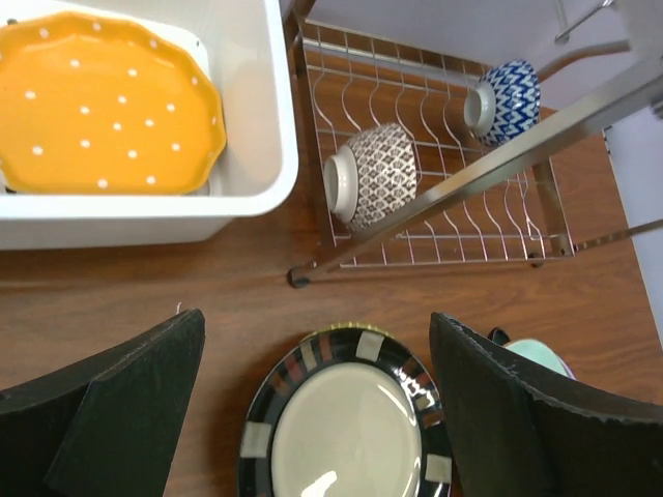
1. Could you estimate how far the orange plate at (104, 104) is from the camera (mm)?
around 350 millimeters
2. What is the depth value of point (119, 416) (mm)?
around 89 millimeters
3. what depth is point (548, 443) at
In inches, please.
around 2.6 inches
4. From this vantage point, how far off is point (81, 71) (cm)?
around 34.9 centimeters
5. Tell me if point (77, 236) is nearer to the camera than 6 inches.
no
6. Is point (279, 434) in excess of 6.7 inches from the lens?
yes
